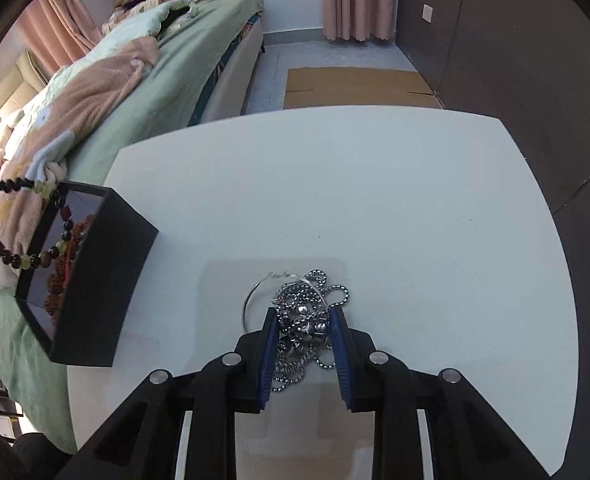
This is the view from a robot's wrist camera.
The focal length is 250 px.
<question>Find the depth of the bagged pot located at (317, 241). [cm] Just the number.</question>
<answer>not found</answer>
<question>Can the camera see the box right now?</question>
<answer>yes</answer>
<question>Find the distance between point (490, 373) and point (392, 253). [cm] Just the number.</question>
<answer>10</answer>
